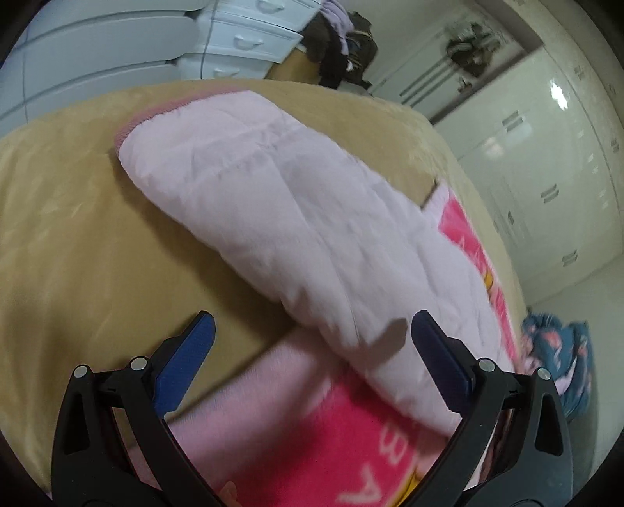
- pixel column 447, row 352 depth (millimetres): 75
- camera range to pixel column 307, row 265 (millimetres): 123
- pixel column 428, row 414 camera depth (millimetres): 122
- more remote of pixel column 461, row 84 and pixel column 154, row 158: pixel column 461, row 84
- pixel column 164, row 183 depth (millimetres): 113
